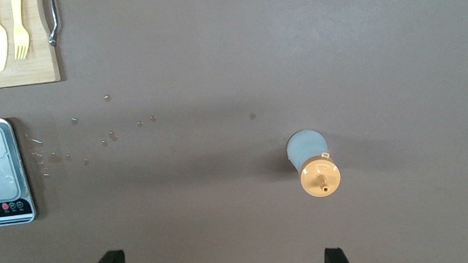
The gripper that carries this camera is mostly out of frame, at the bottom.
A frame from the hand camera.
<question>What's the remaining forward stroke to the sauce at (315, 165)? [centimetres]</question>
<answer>Around 28.3 cm forward.</answer>
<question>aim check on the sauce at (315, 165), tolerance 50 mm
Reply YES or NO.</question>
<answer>NO</answer>
